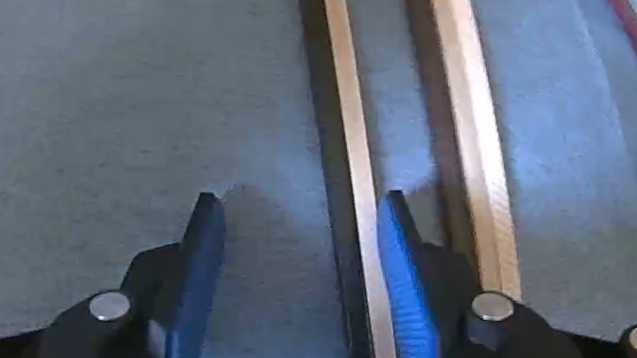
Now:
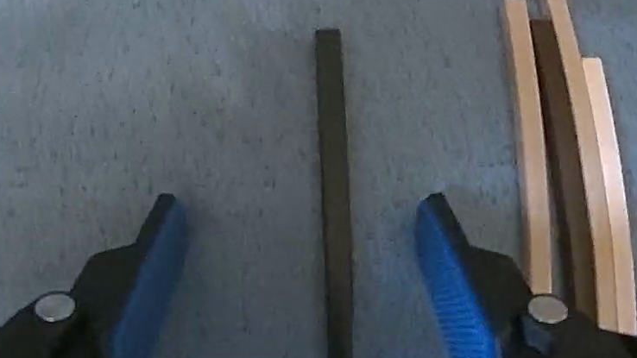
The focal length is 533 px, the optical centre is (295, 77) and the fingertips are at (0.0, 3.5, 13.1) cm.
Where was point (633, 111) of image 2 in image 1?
[501, 36]
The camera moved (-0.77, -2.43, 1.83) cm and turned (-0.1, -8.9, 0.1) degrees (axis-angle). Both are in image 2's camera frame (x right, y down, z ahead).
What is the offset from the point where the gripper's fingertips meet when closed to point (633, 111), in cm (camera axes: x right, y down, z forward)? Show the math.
Match in image 1: (501, 36)
Lens distortion: too large to triangulate
Depth ≈ 13.4 cm
Right of the camera ≈ 10.0 cm
Down from the camera ≈ 1.0 cm
From the fingertips = (right, down, depth) − fingertips = (10.0, 1.0, 13.4) − (0.0, 3.5, 13.1) = (10.0, -2.5, 0.3) cm
Would closing now pinch that exact spot? no
